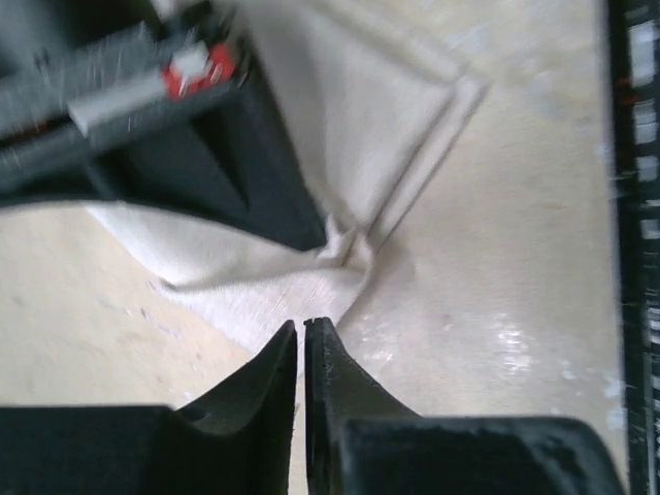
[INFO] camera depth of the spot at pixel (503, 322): 18.0 cm.
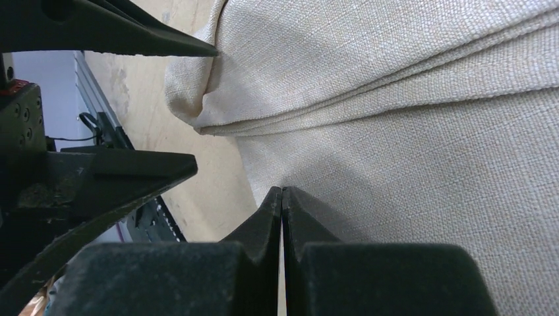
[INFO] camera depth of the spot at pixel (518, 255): 8.9 cm.
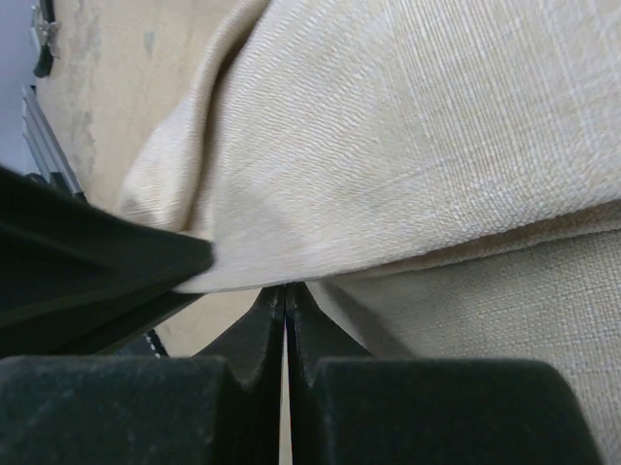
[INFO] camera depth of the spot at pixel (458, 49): 9.6 cm.
